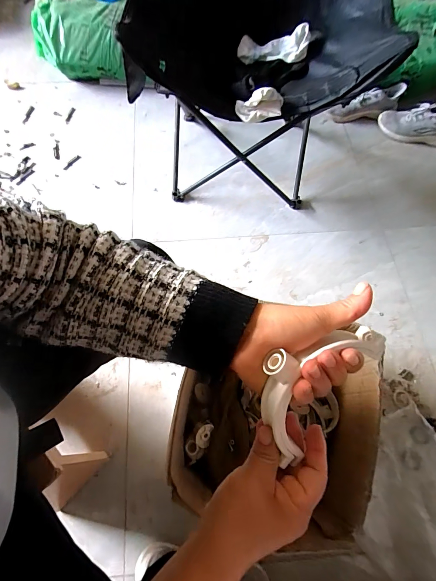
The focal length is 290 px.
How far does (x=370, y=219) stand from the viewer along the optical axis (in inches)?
39.33

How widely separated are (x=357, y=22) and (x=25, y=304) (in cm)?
95.3

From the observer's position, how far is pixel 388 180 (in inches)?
42.36

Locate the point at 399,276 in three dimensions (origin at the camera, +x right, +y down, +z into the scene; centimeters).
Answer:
(55.0, -4.4, 91.4)

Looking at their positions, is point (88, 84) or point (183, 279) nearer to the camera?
point (183, 279)

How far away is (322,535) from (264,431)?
33.5cm

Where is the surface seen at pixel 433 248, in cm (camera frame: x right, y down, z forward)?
(68.4, -13.5, 96.4)

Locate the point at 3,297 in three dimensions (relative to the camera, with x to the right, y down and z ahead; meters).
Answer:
(-0.168, 0.005, 0.214)

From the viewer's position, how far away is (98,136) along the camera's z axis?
1.019m

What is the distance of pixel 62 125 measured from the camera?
40.38 inches

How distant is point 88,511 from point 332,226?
103.5cm

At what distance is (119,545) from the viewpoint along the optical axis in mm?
612

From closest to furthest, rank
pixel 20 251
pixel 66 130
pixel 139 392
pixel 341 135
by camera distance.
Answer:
pixel 20 251 < pixel 139 392 < pixel 66 130 < pixel 341 135

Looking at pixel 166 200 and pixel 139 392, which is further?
pixel 166 200

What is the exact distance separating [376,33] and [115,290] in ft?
2.735

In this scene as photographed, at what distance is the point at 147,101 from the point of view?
1.092 metres

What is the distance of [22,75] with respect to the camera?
108.6 centimetres

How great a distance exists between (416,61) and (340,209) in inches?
27.09

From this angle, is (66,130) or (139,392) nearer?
(139,392)

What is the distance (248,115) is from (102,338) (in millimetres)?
624

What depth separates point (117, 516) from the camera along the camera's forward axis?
640 mm

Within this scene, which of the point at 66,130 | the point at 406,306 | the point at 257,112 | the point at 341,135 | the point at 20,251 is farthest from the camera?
the point at 341,135

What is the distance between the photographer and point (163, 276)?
25.6 centimetres
